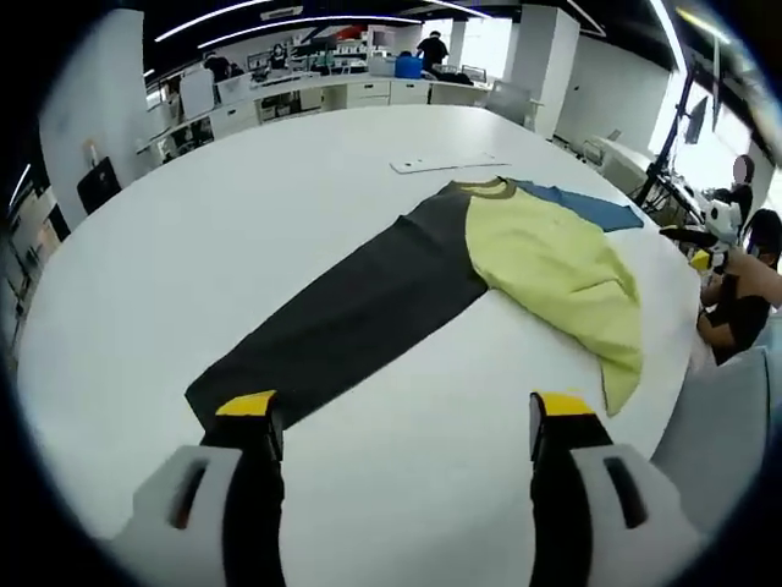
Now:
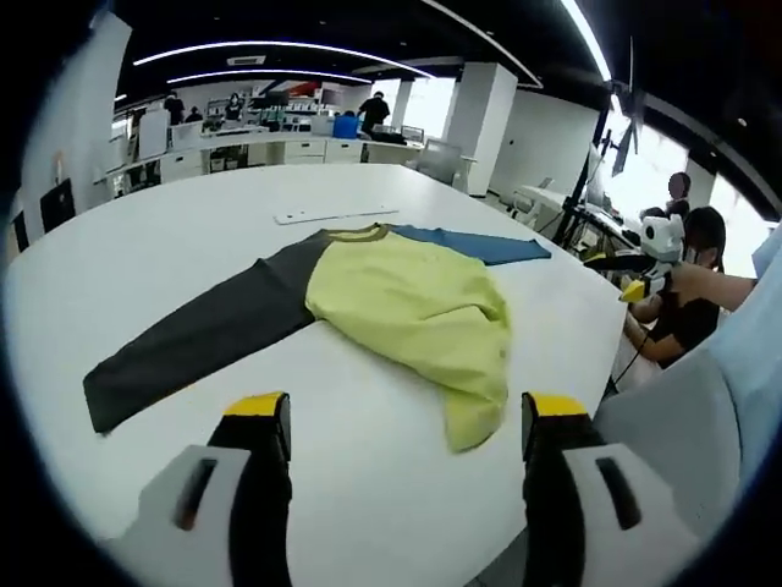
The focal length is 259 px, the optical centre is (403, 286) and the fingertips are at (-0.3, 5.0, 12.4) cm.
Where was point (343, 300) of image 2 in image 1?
[508, 267]
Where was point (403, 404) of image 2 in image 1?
[576, 373]
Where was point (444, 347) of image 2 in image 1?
[603, 322]
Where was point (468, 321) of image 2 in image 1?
[614, 296]
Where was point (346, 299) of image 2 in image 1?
[510, 265]
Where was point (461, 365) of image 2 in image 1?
[621, 340]
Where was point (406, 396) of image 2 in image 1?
[577, 366]
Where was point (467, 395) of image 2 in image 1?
[621, 366]
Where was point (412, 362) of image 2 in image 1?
[581, 335]
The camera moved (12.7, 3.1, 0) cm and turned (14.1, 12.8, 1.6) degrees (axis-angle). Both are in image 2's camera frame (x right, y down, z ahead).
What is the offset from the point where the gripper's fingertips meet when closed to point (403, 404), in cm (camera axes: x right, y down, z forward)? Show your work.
Match in image 1: (576, 373)
Lens distortion: too large to triangulate
Estimated depth: about 21.2 cm
Right of the camera: about 0.0 cm
Down from the camera: about 10.4 cm
From the fingertips = (right, down, depth) - fingertips = (0.0, 10.4, 21.2) - (-0.3, 5.0, 12.4) = (0.3, 5.4, 8.8) cm
Between the fingers? no
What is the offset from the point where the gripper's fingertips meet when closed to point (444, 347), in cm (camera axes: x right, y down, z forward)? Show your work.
Match in image 1: (603, 322)
Lens distortion: too large to triangulate
Estimated depth: about 23.2 cm
Right of the camera: about 3.8 cm
Down from the camera: about 5.7 cm
From the fingertips = (right, down, depth) - fingertips = (3.8, 5.7, 23.2) - (-0.3, 5.0, 12.4) = (4.1, 0.7, 10.8) cm
Between the fingers? no
